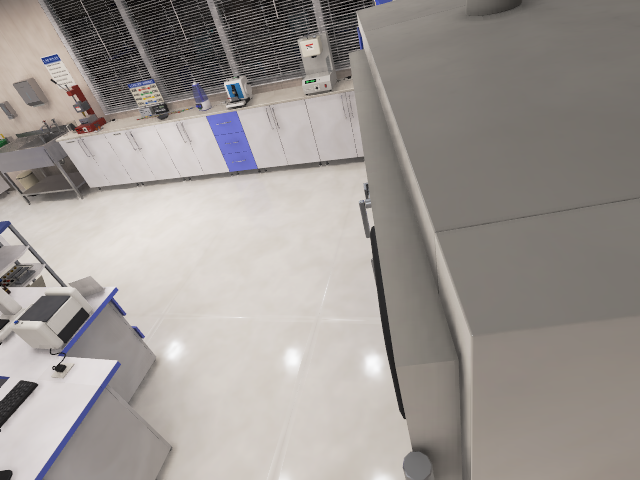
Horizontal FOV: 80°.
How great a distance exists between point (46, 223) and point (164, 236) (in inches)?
94.46

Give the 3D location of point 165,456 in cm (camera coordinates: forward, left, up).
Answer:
(224.1, 90.7, -127.2)

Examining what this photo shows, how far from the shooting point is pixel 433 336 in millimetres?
261

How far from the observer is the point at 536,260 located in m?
0.226

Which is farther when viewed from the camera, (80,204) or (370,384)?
(80,204)

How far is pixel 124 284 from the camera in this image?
3.788 meters

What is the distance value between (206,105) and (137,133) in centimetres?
109.8

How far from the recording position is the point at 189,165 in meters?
5.172

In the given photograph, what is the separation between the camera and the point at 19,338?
7.413ft

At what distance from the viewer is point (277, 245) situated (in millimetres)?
3690

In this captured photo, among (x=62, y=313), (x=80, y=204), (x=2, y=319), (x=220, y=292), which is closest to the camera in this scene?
(x=62, y=313)

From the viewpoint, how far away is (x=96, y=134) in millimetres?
5157

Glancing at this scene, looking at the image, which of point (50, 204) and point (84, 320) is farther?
point (50, 204)

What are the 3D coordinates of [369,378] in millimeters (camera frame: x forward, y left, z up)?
(2362, -306, -857)

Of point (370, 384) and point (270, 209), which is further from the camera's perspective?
point (270, 209)

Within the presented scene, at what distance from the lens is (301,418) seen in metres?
2.264

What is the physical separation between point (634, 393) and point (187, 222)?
4602 millimetres

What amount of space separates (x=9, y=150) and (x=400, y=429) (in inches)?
256.89

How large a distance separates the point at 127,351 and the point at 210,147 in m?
3.007

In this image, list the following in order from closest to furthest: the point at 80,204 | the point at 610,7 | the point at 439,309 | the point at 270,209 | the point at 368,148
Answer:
1. the point at 439,309
2. the point at 368,148
3. the point at 610,7
4. the point at 270,209
5. the point at 80,204

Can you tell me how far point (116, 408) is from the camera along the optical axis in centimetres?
193.2

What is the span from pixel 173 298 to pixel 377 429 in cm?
216.7

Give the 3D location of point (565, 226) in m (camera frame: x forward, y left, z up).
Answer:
(0.242, -0.156, 0.009)
